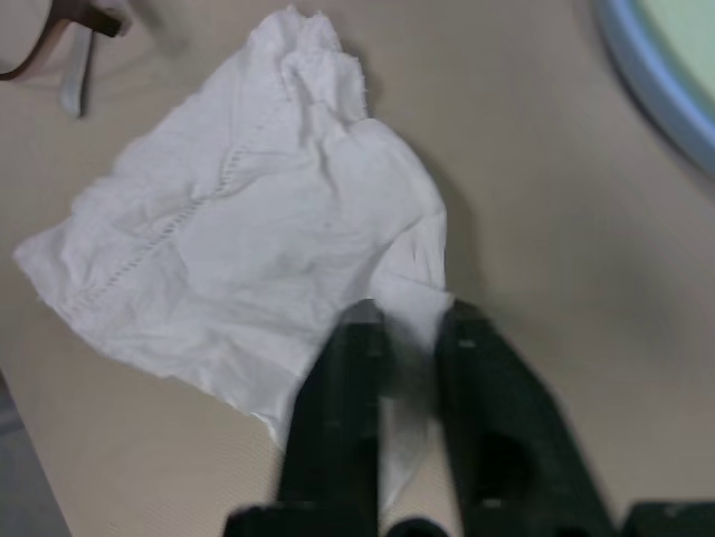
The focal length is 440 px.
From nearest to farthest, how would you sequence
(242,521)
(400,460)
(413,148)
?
(242,521) → (400,460) → (413,148)

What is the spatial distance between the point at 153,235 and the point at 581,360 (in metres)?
0.114

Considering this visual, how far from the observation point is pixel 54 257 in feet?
0.410

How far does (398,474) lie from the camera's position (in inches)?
3.60

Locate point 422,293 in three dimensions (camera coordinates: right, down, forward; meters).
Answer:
(0.016, 0.005, 0.096)

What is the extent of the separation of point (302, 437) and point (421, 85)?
0.093 m

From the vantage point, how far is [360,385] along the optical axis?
72 mm

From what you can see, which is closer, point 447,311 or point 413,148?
point 447,311

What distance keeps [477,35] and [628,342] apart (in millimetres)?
87

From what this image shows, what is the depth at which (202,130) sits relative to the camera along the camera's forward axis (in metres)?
0.118

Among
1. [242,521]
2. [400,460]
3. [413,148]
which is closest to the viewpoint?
[242,521]

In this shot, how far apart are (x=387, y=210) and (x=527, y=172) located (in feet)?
0.121

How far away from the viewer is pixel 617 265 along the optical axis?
105 millimetres

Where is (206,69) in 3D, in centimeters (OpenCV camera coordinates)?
(-4.3, -6.0, 13.1)

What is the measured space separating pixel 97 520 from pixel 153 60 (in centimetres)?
13.0

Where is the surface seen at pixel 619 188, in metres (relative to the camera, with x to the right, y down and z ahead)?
(0.066, -0.020, 0.107)

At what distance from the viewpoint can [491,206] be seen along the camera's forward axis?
0.109 metres

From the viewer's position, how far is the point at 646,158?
0.351 feet

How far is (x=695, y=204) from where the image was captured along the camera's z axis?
105mm

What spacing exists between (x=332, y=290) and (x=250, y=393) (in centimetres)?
3.3

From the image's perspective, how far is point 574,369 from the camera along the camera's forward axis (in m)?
0.103

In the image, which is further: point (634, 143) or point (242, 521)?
point (634, 143)

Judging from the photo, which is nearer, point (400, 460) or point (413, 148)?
point (400, 460)
